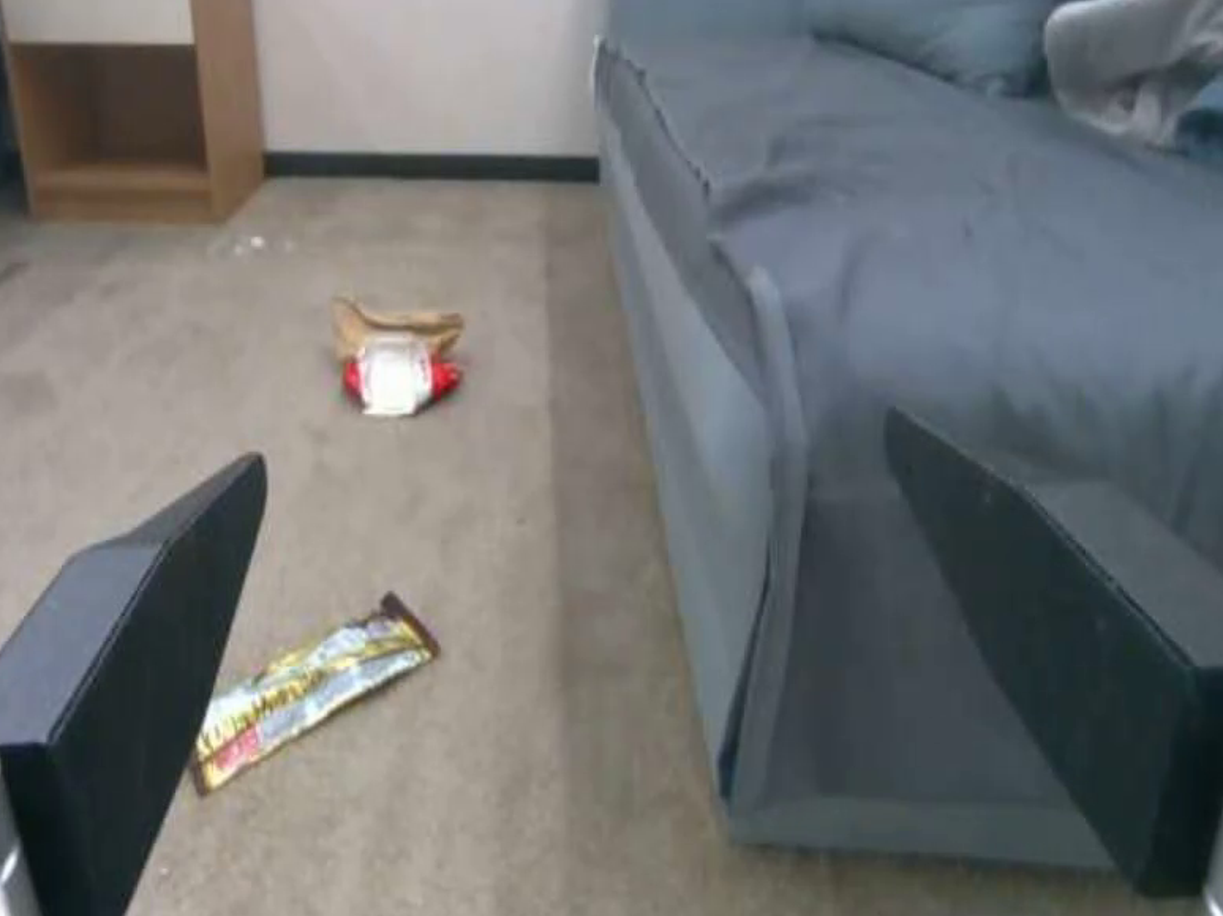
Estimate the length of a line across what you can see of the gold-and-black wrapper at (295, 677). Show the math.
True size ≈ 6.7 cm
Opposite edges: (281, 654), (322, 722)
Size in pixels = √((322 - 281)² + (722 - 654)²) = 79 px
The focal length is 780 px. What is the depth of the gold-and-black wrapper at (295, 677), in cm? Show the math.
Distance from the camera = focal length · true size / size in pixels = 780 · 6.7 / 79 = 66.2 cm
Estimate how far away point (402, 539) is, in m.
0.809
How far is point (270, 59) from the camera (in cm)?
183.9
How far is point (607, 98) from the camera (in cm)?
120.9
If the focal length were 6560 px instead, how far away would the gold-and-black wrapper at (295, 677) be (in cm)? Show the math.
Distance from the camera = focal length · true size / size in pixels = 6560 · 6.7 / 79 = 556.4 cm
